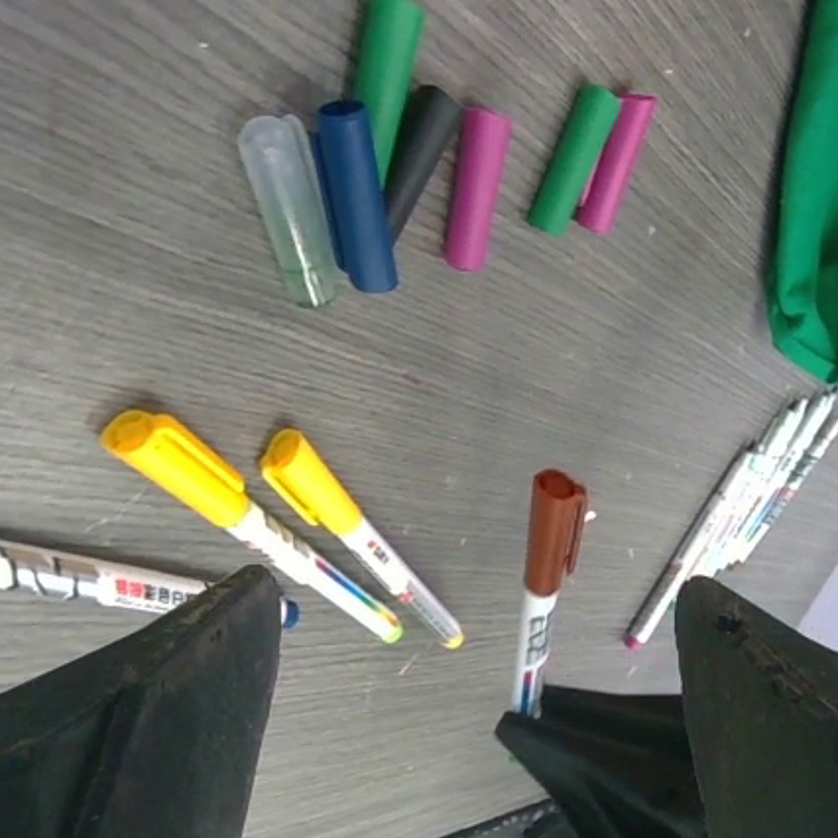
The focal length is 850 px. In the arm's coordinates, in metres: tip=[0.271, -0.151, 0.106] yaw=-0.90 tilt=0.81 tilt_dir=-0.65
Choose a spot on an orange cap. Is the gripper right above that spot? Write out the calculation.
Orange cap: at (559, 492)
Spot straight below the gripper: (197, 380)
Offset right in the image: about 0.058 m
Offset up in the image: about -0.033 m
Image right, in the arm's axes = (cos(yaw), sin(yaw)) = (cos(-0.90), sin(-0.90)) = (0.622, -0.783)
Image up, in the arm's axes = (-sin(yaw), cos(yaw)) = (0.783, 0.622)
Move = offset right * image right + offset up * image up = 0.058 * (0.622, -0.783) + (-0.033) * (0.783, 0.622) = (0.010, -0.066) m
Goal = tip + move = (0.271, -0.151) + (0.010, -0.066) = (0.281, -0.217) m
Length of the move = sqrt(0.010^2 + (-0.066)^2) = 0.067 m
Lined up (within 0.02 m)? 0.067 >= 0.02, so no
